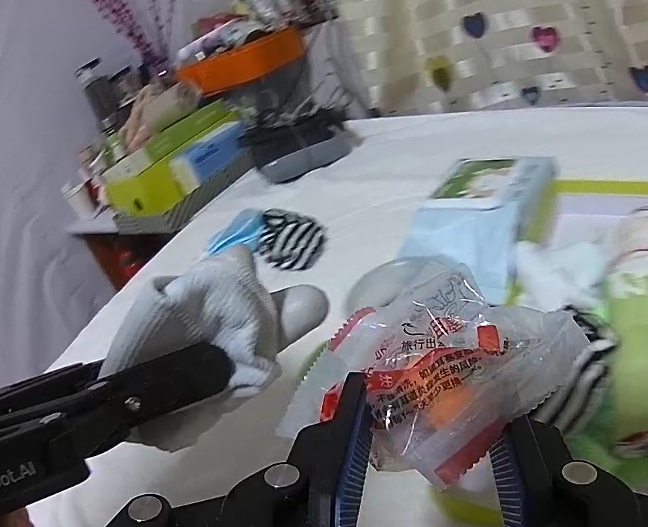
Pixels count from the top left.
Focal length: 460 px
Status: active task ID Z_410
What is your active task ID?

My active task ID is Z_410.

Between the glove at (218, 309) and the point at (314, 451), how far is it?

About 0.075 m.

What's the camera's distance to the point at (642, 61)?

About 0.543 m.

What's the camera depth reading for the glove at (218, 309)?

About 0.152 m.

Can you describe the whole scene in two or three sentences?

A black gripper holds a clear packet with red printing, and another black arm is next to a pale knitted glove on the left. Behind them is a white-covered surface with a striped item, a light blue package and other things on it. Further back are a cluttered side table with boxes and an orange-rimmed container, and a cream curtain with heart shapes.

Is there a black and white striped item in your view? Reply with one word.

Yes

Where along the depth axis is the point at (644, 361), counting from the camera?

About 0.173 m.

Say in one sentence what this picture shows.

A gripper holds a crinkly clear plastic packet with red printing above a white-covered surface, with a pale glove and assorted items around it.

